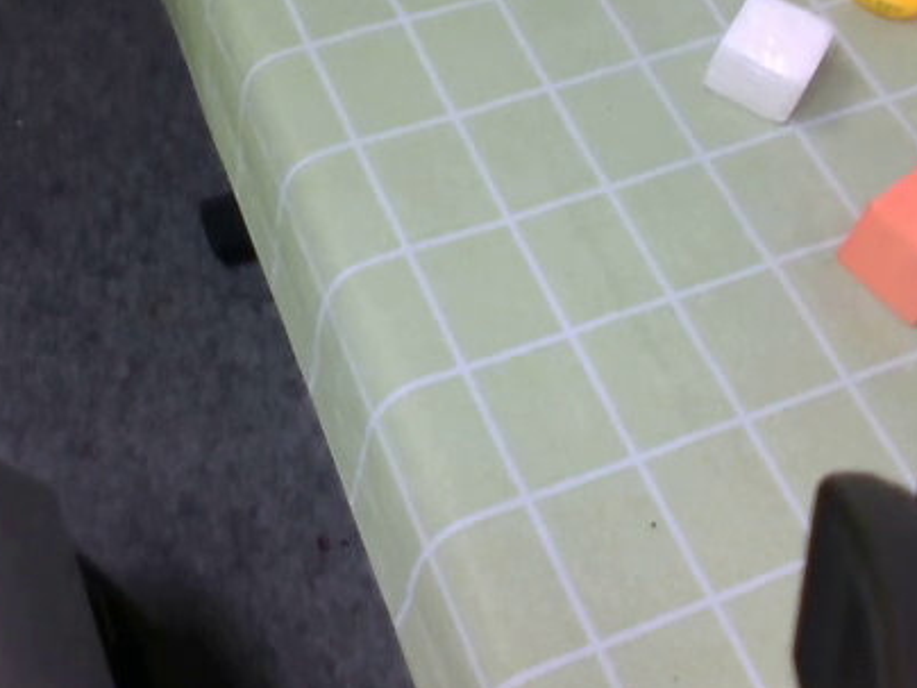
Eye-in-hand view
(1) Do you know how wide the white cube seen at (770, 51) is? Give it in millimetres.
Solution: 34 millimetres.
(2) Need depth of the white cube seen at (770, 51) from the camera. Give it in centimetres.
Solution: 50.9 centimetres.
